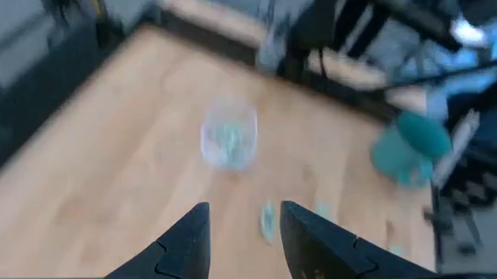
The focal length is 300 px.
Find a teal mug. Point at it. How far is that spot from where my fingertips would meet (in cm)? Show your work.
Where the fingertips would meet: pixel (243, 211), depth ~ 11.0 cm
Teal mug: pixel (413, 142), depth ~ 57.6 cm
Forward = object depth - fingertip depth = 57.6 - 11.0 = 46.6 cm
Right of the fingertips ~ 37.8 cm
Down from the fingertips ~ -5.1 cm
Straight-line distance = sqrt(forward**2 + right**2 + down**2) = sqrt(46.6**2 + 37.8**2 + (-5.1)**2) = 60.2 cm
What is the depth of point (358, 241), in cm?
7.3
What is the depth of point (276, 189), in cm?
53.3
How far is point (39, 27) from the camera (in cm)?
180.5
